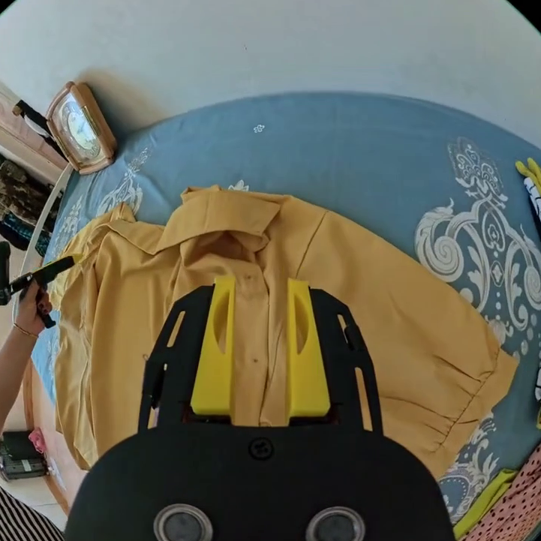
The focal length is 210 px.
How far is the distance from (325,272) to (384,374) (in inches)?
5.17

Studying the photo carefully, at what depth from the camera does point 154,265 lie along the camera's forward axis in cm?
33.4

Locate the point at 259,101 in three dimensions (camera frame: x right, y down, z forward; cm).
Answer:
(-2.1, -39.4, 40.2)

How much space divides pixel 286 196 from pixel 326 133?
0.164 m

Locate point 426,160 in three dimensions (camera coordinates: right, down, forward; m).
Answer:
(0.244, -0.175, 0.251)

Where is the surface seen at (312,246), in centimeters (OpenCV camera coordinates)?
(4.9, -2.8, 24.4)

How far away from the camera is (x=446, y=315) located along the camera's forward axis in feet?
0.594

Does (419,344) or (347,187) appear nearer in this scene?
(419,344)

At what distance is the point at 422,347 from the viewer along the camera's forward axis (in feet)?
0.598

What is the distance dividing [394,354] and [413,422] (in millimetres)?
81

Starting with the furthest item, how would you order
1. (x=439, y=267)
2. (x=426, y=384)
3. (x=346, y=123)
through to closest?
1. (x=346, y=123)
2. (x=439, y=267)
3. (x=426, y=384)

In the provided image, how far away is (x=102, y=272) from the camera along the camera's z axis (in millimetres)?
369

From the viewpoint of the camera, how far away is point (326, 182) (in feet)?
0.949

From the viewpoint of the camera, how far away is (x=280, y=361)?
0.753ft

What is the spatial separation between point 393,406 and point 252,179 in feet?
1.220

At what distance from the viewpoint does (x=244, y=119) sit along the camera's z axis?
39.5cm

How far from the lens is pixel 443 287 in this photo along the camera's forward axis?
193mm

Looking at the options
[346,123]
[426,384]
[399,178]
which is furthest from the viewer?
[346,123]

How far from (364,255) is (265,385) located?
0.624 feet

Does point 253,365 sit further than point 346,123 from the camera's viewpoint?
No

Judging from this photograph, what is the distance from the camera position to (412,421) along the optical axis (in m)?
0.158

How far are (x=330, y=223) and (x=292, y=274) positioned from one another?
0.250 feet
